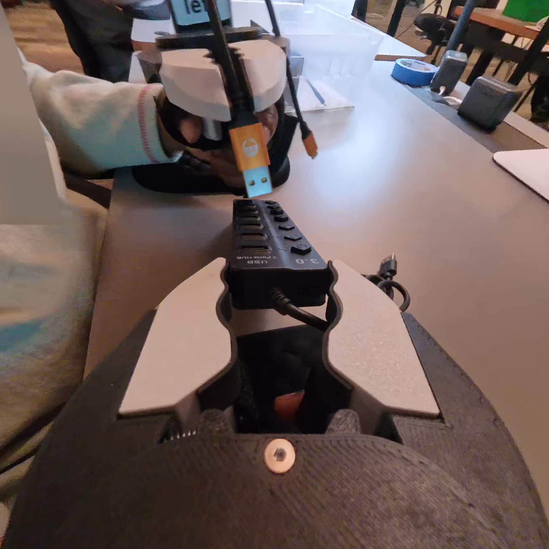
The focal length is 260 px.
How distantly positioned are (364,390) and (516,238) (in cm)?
35.1

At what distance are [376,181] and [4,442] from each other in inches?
16.69

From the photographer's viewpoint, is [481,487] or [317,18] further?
[317,18]

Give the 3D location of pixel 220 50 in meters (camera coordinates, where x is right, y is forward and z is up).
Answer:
(-0.023, 0.114, 0.097)

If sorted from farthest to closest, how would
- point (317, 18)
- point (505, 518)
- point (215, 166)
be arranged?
point (317, 18) → point (215, 166) → point (505, 518)

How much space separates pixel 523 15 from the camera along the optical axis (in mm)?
1475

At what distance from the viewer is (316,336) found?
179mm

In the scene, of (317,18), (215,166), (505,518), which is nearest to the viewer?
(505,518)

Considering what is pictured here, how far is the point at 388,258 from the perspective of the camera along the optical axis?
0.225m

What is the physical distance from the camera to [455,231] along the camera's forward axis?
0.953 ft

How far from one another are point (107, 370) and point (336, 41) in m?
0.496

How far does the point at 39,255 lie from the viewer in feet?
0.608

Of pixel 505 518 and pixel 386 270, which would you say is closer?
pixel 505 518

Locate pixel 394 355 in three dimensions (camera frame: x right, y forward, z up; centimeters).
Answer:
(3.5, 7.5, -2.4)

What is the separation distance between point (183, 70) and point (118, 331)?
16.8cm

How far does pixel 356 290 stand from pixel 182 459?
78 millimetres

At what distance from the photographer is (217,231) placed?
0.261 m

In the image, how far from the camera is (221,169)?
8.53 inches

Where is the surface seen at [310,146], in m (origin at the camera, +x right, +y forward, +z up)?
(0.034, 0.242, 0.120)

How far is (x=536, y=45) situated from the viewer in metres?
1.086

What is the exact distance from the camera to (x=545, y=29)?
1.050 meters

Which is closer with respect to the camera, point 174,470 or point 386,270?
point 174,470

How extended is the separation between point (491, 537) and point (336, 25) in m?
0.678
